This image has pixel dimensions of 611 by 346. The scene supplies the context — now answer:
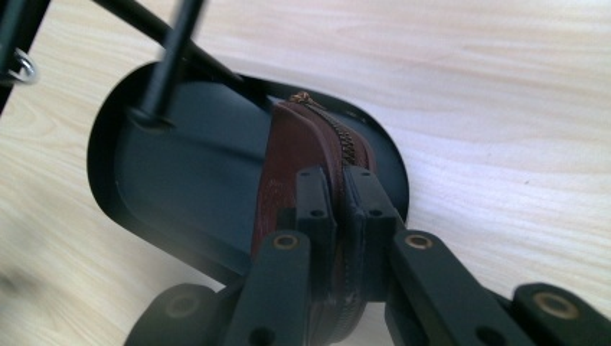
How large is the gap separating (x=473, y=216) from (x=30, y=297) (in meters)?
0.43

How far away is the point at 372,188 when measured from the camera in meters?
0.09

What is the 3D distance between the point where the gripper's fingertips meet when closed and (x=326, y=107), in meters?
0.14

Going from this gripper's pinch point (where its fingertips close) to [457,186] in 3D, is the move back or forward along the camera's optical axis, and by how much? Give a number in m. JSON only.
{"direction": "forward", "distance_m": 0.098}

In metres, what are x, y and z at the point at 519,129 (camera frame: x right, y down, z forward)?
(0.141, -0.029, 0.204)

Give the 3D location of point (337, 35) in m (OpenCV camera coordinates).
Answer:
(0.027, -0.115, 0.261)

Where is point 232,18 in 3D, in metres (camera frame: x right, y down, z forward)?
(-0.070, -0.150, 0.302)

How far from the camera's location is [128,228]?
0.28 meters

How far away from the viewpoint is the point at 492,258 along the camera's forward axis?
197 mm

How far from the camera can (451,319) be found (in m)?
0.05

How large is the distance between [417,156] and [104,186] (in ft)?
0.92

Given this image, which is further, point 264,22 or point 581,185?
point 264,22

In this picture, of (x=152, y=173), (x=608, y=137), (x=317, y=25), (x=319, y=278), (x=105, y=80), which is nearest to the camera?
(x=319, y=278)

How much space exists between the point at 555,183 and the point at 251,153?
0.704 ft

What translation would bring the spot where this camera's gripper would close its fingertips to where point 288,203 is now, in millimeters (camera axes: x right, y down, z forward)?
(-17, 10, 50)

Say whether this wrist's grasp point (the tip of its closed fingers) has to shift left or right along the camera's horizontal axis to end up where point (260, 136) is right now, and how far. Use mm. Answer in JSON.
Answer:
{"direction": "left", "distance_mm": 47}

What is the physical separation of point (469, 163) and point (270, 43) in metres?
0.19

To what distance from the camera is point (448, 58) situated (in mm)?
227

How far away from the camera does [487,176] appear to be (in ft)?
0.68

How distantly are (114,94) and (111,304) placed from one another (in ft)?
0.65

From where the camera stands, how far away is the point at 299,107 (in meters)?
0.16

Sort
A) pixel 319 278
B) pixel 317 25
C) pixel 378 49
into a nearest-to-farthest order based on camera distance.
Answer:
1. pixel 319 278
2. pixel 378 49
3. pixel 317 25

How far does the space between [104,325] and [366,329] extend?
0.800ft

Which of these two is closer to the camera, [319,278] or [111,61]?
[319,278]

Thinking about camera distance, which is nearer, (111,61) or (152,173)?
(152,173)

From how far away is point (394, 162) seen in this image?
22.4cm

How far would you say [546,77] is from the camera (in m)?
0.20
